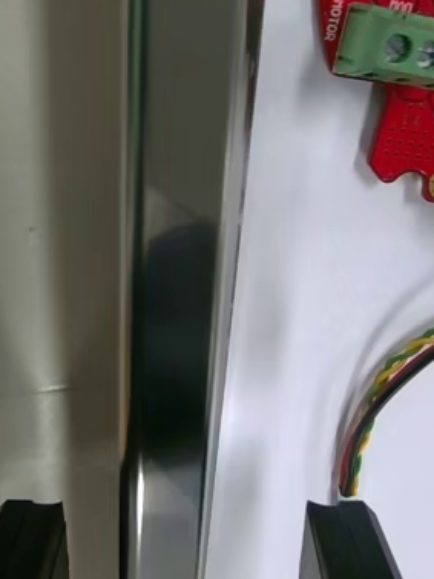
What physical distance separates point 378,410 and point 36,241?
93 mm

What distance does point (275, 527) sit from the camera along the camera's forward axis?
16.6 centimetres

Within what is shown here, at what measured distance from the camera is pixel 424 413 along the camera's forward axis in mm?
164

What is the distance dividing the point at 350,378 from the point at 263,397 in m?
0.023

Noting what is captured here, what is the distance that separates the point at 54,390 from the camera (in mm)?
124

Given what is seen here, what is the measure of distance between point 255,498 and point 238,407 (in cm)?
3.1

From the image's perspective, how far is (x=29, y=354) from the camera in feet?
0.388

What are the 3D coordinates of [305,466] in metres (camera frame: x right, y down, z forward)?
(0.022, 0.044, 0.159)

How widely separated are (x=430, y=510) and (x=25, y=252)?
0.143 metres

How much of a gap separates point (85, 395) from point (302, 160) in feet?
0.215

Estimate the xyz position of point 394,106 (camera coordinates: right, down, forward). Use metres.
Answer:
(0.035, -0.036, 0.117)

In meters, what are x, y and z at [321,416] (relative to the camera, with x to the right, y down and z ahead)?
(0.025, 0.031, 0.152)

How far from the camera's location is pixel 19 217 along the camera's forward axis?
10.5 cm

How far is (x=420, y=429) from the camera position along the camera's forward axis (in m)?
0.167

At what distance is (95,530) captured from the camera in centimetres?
14.7

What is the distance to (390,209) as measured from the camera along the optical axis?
0.428 feet

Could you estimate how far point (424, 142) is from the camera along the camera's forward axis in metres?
0.123

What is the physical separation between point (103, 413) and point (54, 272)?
3.6cm
